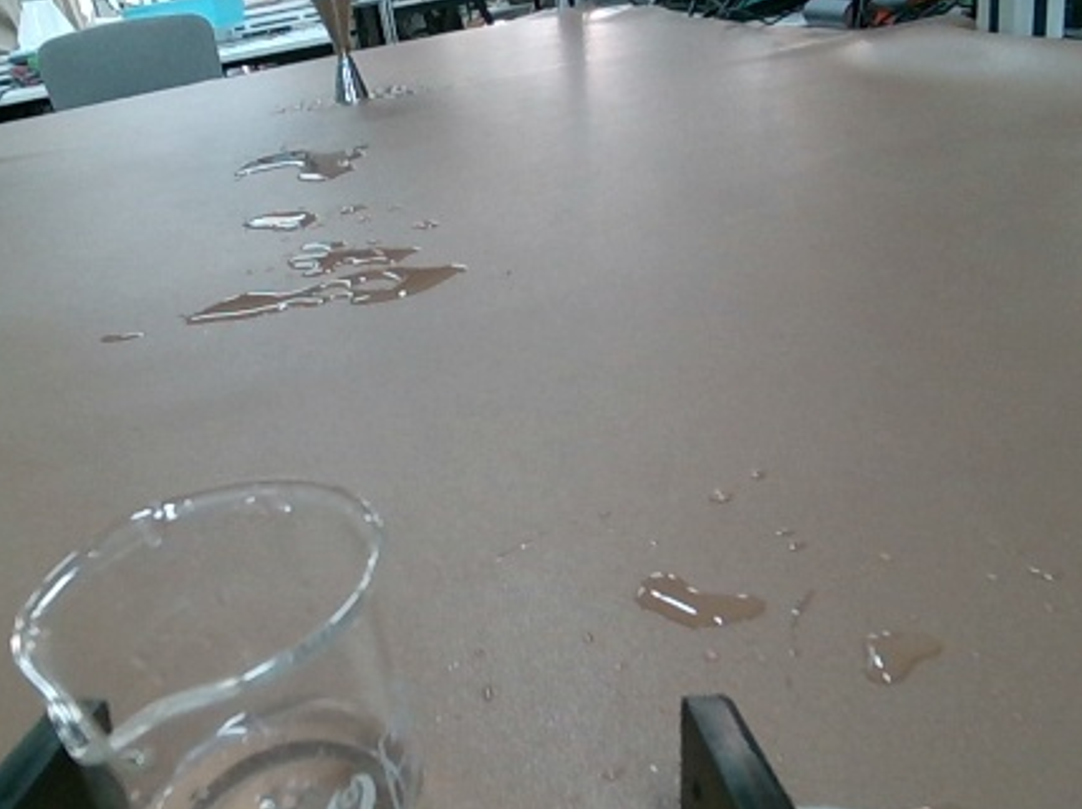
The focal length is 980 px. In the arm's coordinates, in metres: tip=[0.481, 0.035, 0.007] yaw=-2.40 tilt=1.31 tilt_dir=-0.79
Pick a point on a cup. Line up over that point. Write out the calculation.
Cup: pixel (200, 651)
Where the gripper would land: (398, 709)
Error right in the image ≈ -0.027 m
Error up in the image ≈ -0.007 m, after correcting for the viewing angle (in raw pixels, the point is above the landing spot)
Image right, in the arm's axes = (cos(yaw), sin(yaw)) = (cos(-2.40), sin(-2.40)) = (-0.737, -0.675)
Image up, in the arm's axes = (-sin(yaw), cos(yaw)) = (0.675, -0.737)
Move = error right × image right + error up × image up = -0.027 × (-0.737, -0.675) + (-0.007) × (0.675, -0.737) = (0.015, 0.023) m
Target = tip + move = (0.481, 0.035) + (0.015, 0.023) = (0.496, 0.058) m
Distance to move = √(0.015² + 0.023²) = 0.027 m
Already lined up (within 0.02 m)? 0.027 ≥ 0.02, so no
